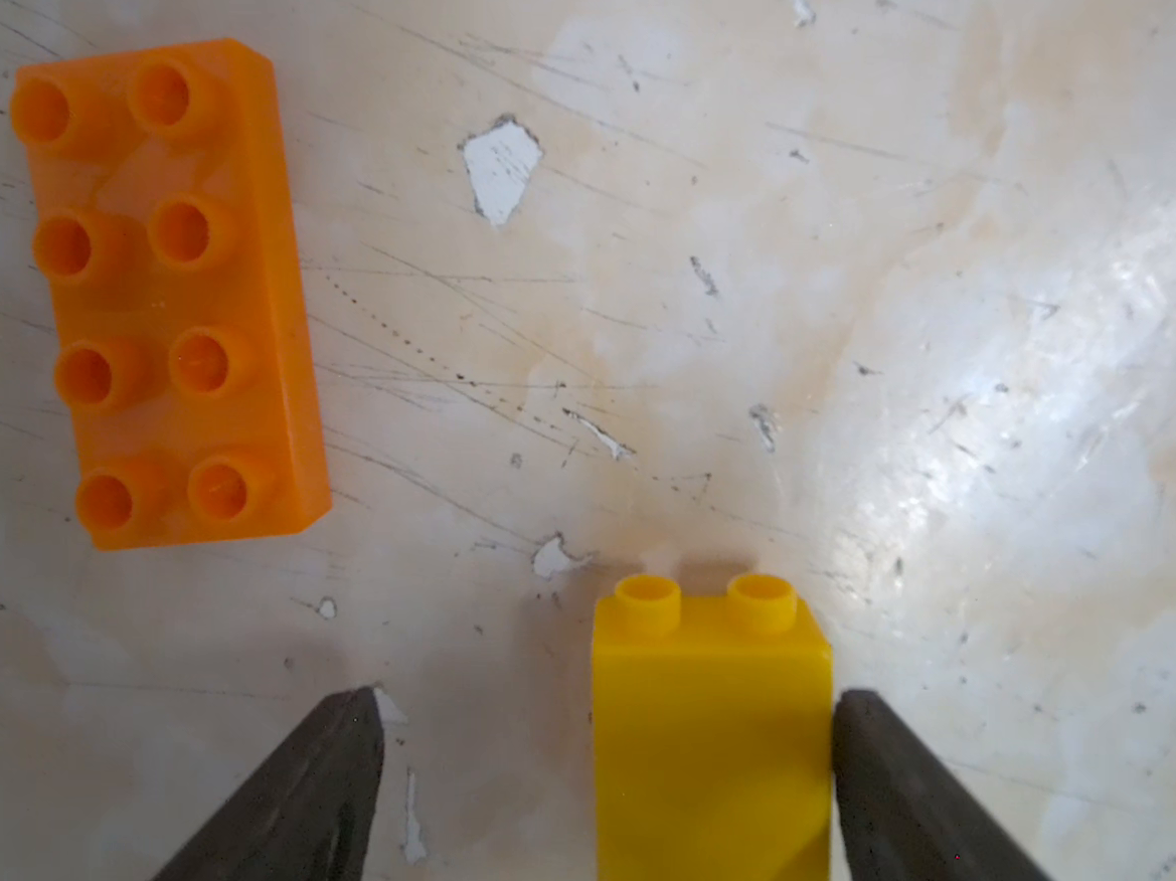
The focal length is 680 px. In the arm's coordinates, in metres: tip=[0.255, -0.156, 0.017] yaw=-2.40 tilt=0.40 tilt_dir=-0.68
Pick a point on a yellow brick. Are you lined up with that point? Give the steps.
Yellow brick: pixel (712, 765)
Going straight down, the gripper lands at: (591, 730)
Gap right in the picture ≈ 0.016 m
Gap up in the picture ≈ 0.001 m
Picture right, in the arm's axes = (cos(yaw), sin(yaw)) = (cos(-2.40), sin(-2.40)) = (-0.737, -0.675)
Picture up, in the arm's axes = (-sin(yaw), cos(yaw)) = (0.675, -0.737)
Move = gap right × picture right + gap up × picture up = 0.016 × (-0.737, -0.675) + 0.001 × (0.675, -0.737) = (-0.011, -0.012) m
Goal = tip + move = (0.255, -0.156) + (-0.011, -0.012) = (0.244, -0.168) m
Length of the move = √((-0.011)² + (-0.012)²) = 0.016 m
Lined up (within 0.02 m)? 0.016 < 0.02, so yes
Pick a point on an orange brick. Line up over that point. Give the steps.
Orange brick: pixel (173, 295)
Going straight down, the gripper lands at: (591, 730)
Gap right in the picture ≈ -0.056 m
Gap up in the picture ≈ 0.058 m
Picture right, in the arm's axes = (cos(yaw), sin(yaw)) = (cos(-2.40), sin(-2.40)) = (-0.737, -0.675)
Picture up, in the arm's axes = (-sin(yaw), cos(yaw)) = (0.675, -0.737)
Move = gap right × picture right + gap up × picture up = -0.056 × (-0.737, -0.675) + 0.058 × (0.675, -0.737) = (0.080, -0.005) m
Goal = tip + move = (0.255, -0.156) + (0.080, -0.005) = (0.335, -0.161) m
Length of the move = √(0.080² + (-0.005)²) = 0.080 m
Lined up to begin with (within 0.02 m)? 0.080 ≥ 0.02, so no
